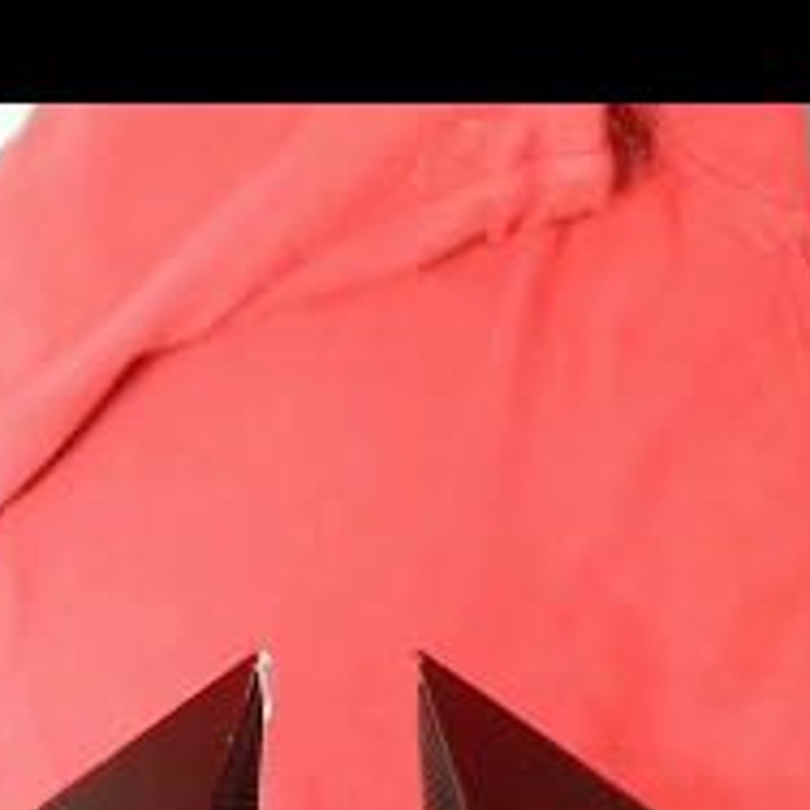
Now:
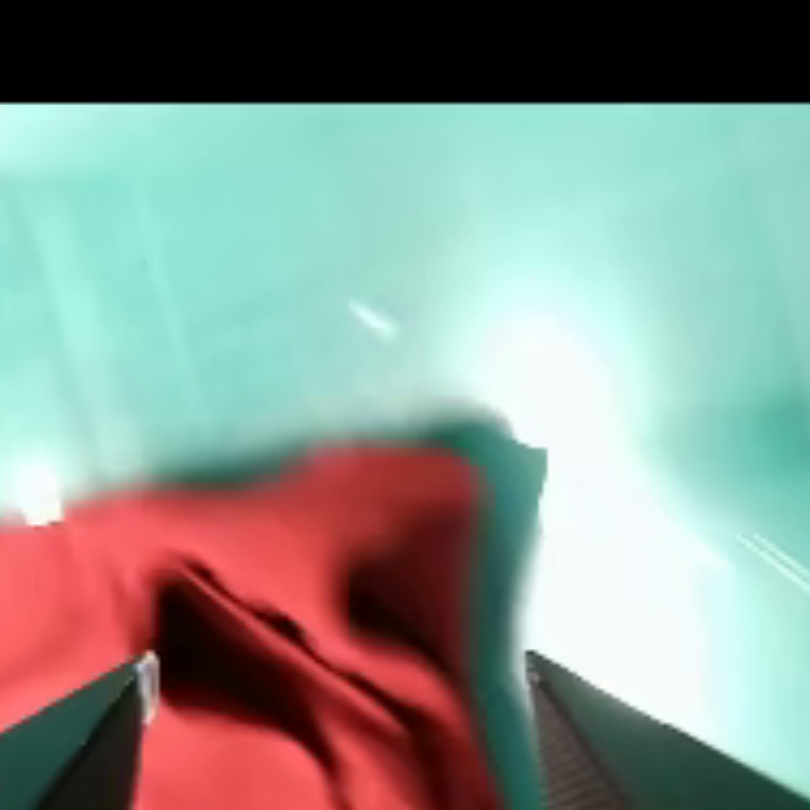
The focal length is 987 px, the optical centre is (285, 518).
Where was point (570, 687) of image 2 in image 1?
on the gripper
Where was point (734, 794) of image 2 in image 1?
on the gripper
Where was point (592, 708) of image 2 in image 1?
on the gripper
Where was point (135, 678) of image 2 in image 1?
on the gripper
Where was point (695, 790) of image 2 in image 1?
on the gripper
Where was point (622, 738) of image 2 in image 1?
on the gripper
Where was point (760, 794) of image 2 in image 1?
on the gripper
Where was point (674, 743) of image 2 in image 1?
on the gripper
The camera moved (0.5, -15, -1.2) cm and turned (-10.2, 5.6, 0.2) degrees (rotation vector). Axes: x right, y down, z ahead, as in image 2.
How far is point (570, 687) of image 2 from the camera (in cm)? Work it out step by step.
Match in image 1: it moves with the camera, so can't triangulate
Depth: about 14.2 cm
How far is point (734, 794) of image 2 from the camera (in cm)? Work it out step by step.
Match in image 1: it moves with the camera, so can't triangulate
Depth: about 10.9 cm
